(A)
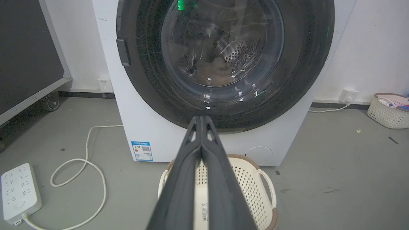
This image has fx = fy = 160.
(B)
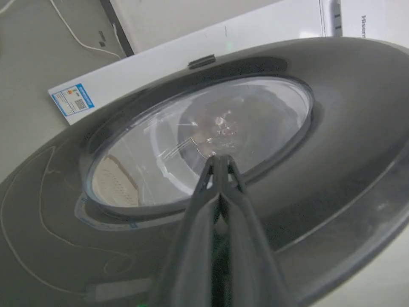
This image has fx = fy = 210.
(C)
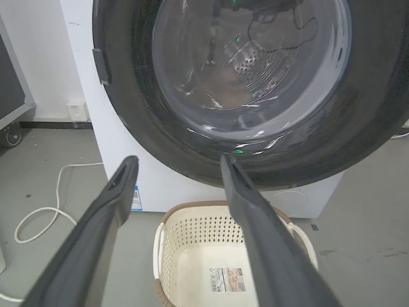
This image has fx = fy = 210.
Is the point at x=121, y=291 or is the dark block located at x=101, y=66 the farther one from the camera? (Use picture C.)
the point at x=121, y=291
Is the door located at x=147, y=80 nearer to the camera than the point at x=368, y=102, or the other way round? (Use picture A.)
the door located at x=147, y=80
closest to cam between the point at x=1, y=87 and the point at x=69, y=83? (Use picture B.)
the point at x=1, y=87
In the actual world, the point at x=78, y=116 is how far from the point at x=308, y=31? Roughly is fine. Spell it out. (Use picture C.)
one hundred four centimetres
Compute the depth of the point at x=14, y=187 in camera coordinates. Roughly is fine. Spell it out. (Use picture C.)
sixty-nine centimetres
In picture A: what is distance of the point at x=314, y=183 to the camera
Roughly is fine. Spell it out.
sixty-four centimetres
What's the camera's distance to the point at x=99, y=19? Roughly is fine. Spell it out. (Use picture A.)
thirty-five centimetres
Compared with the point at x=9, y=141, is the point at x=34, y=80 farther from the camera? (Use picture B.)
yes
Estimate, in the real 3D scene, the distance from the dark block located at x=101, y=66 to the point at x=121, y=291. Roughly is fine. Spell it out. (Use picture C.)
fifty centimetres
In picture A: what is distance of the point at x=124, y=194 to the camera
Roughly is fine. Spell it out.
fifty-four centimetres
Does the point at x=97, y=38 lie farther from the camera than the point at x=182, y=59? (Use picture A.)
yes
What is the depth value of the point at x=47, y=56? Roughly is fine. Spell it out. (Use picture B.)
sixty-six centimetres
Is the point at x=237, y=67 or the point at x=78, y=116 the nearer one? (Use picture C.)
the point at x=237, y=67
